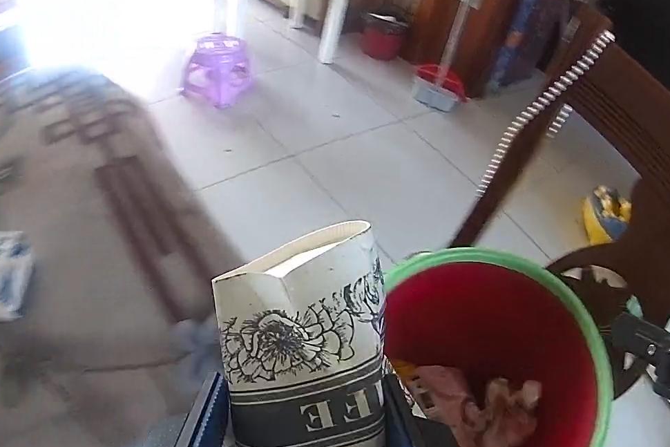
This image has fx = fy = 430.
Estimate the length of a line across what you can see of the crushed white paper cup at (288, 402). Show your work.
Actual size ≈ 3.8 cm
Edges: (230, 411), (382, 389)
Size in the image = √((382 − 230)² + (411 − 389)²) = 154 px
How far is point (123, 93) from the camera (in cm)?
42.2
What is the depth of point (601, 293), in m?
0.347
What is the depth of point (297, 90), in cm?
176.4
